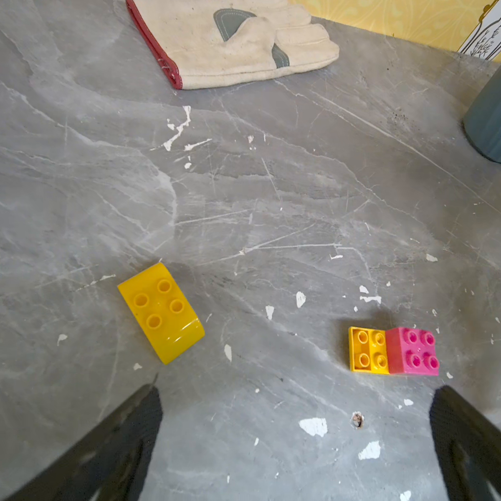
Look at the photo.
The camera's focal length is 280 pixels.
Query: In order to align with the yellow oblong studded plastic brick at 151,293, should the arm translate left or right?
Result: To line up with the yellow oblong studded plastic brick at 151,293, the gripper must shift left.
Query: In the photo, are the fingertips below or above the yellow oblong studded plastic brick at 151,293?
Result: In the photo, the fingertips are below the yellow oblong studded plastic brick at 151,293.
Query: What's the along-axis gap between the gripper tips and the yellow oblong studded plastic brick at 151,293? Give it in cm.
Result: The yellow oblong studded plastic brick at 151,293 lies ahead of the gripper tips, along the gripper axis, by 9.5 cm.
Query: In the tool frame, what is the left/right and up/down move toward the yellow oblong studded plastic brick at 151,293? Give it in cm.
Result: Aligning the claw with the yellow oblong studded plastic brick at 151,293 in the tool frame takes 9.6 cm left and 2.8 cm down.
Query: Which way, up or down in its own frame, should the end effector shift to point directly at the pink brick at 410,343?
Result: In the end effector's frame, pointing straight at the pink brick at 410,343 requires the gripper to move down.
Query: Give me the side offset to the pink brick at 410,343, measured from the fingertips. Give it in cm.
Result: Seen from the wrist camera, the pink brick at 410,343 is offset from the fingertips by 9.1 cm right.
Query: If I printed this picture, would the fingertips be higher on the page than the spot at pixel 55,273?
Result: No.
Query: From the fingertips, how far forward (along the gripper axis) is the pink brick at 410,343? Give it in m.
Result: The along-axis distance from the fingertips to the pink brick at 410,343 works out to 0.096 m.
